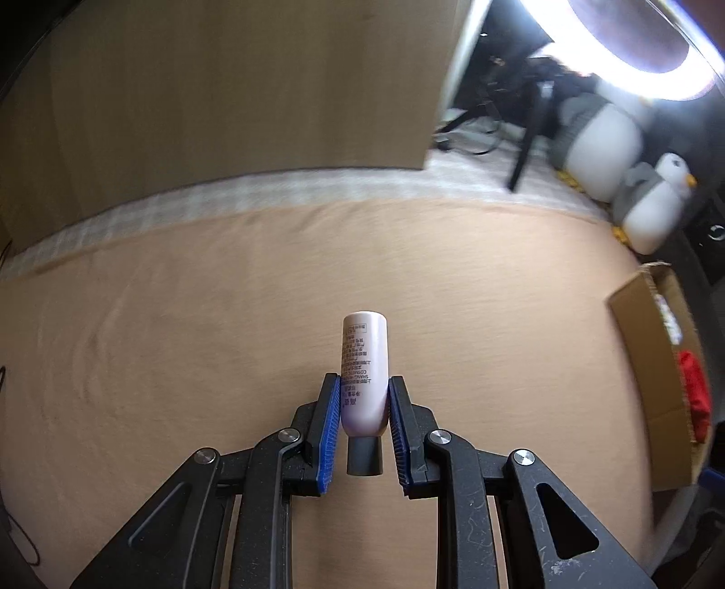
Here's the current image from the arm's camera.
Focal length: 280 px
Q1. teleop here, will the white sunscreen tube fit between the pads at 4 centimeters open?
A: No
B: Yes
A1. B

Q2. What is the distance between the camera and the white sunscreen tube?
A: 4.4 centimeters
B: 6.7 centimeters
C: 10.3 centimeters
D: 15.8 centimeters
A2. C

